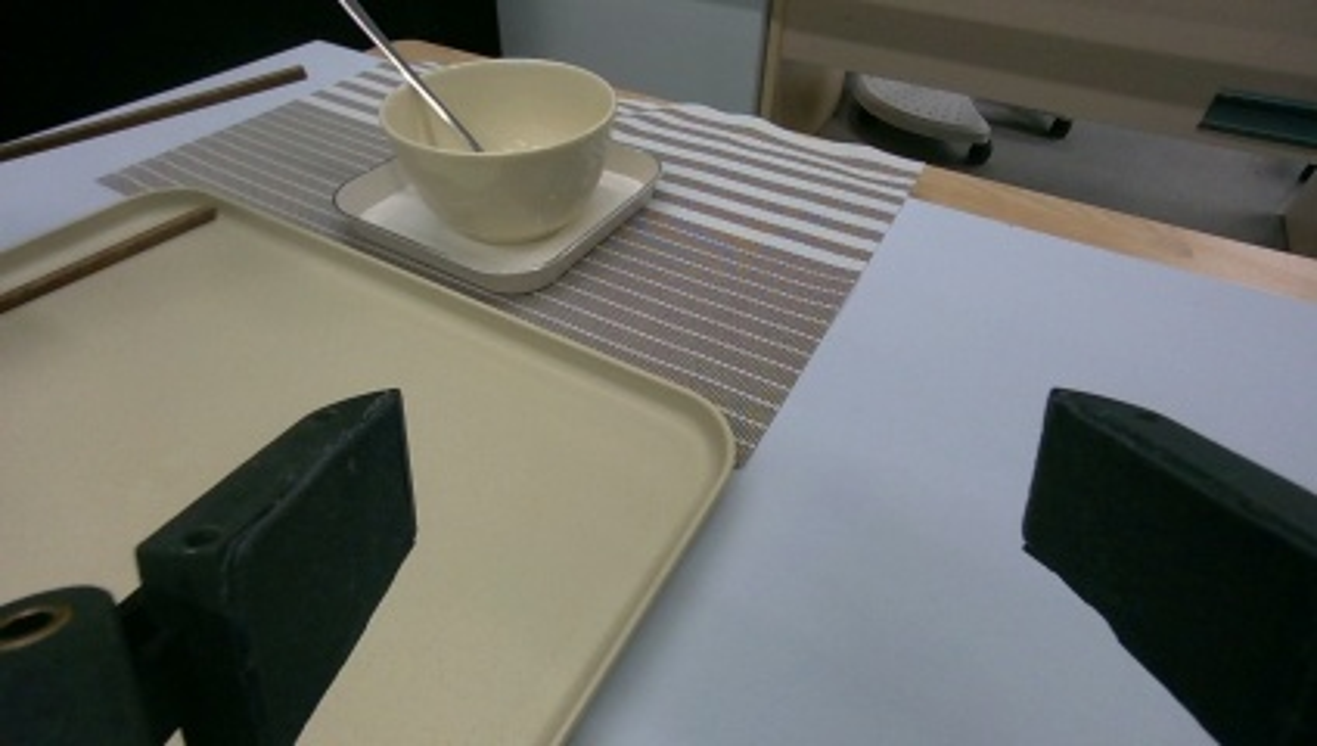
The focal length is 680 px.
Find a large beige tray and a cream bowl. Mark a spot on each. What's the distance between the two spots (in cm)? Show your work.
Large beige tray: at (172, 359), depth ≈ 30.0 cm
Cream bowl: at (510, 194), depth ≈ 32.8 cm
Gap across the image ≈ 16.7 cm
Depth gap = 32.8 - 30.0 = 2.8 cm
Total distance = √(gap across the image² + depth gap²) = √(16.7² + 2.8²) = 16.9 cm
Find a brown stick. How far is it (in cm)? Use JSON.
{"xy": [175, 225], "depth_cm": 36.8}
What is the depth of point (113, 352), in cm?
30.2
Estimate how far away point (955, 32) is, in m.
1.269
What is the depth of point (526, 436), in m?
0.271
